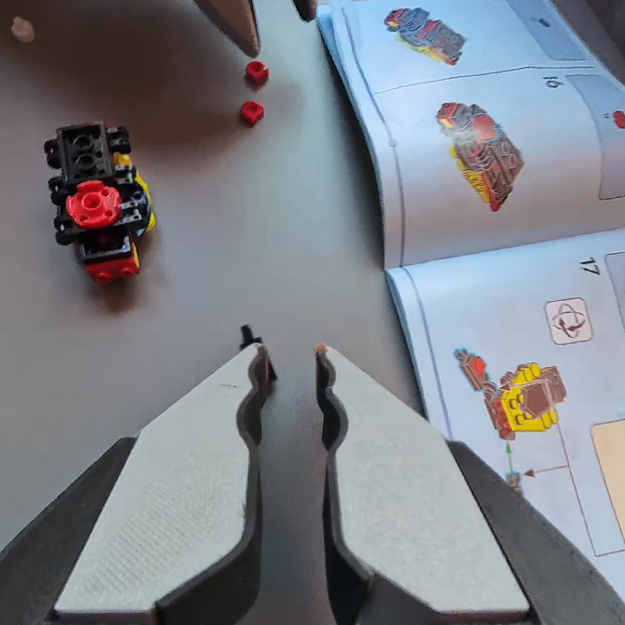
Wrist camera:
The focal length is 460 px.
Q: Distance between the half-built model @ <97, 201> and the instruction booklet @ <518, 260> please
a: 0.15 m
b: 0.05 m
c: 0.09 m
A: a
Q: the camera and the instruction booklet @ <518, 260> less than 0.4 m apart?
a: No
b: Yes
A: b
Q: Compute the depth of the half-built model @ <97, 201> in camera coordinates.
a: 0.10 m
b: 0.06 m
c: 0.16 m
A: c
Q: Report the depth value at the surface at <534, 86>.
a: 0.19 m
b: 0.29 m
A: a
Q: Is the surface at <351, 576> nearer to the camera than the surface at <227, 282>, or the other way round?
a: the surface at <351, 576>
b: the surface at <227, 282>
A: a
